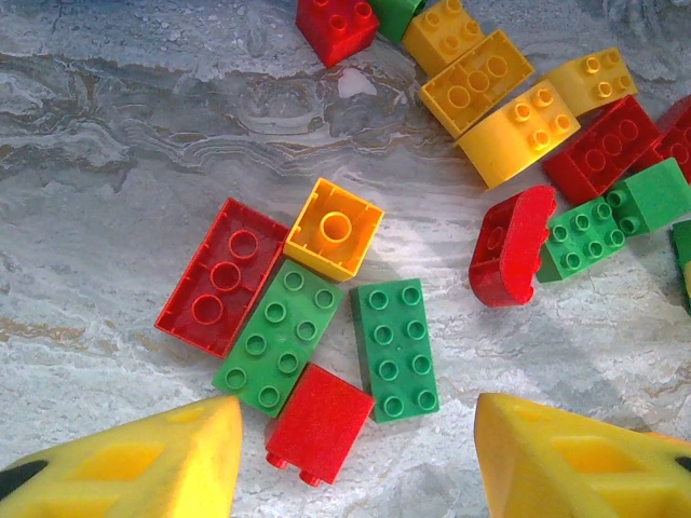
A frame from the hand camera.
<question>Now find how far the orange square brick at x=333, y=227 is from the green six-stud brick at x=396, y=348. Measure in cm. Roughly is fine.</question>
<answer>Around 6 centimeters</answer>
<question>Now find how far the long red brick at x=221, y=276 is from the small red block at x=319, y=422. Measure in cm. Roughly is fine.</question>
<answer>Around 8 centimeters</answer>
<question>Now find how far the green eight-stud brick at x=279, y=338 is from point x=450, y=322. Measure in cm. Roughly is fine.</question>
<answer>Around 9 centimeters</answer>
<question>Now find how far point x=228, y=58 is from point x=502, y=139. Measure in cm. Roughly is fine.</question>
<answer>Around 15 centimeters</answer>
<question>Now find how far point x=418, y=383 is from point x=1, y=161. Measure in cm. Roughly is fine.</question>
<answer>Around 22 centimeters</answer>
<question>Now find how far point x=311, y=381 is from point x=251, y=384. Measure in cm. Roughly is fine.</question>
<answer>Around 3 centimeters</answer>
<question>Quick one: depth of the long red brick at x=221, y=276 in cm? Roughly is fine.</question>
<answer>Around 19 centimeters</answer>
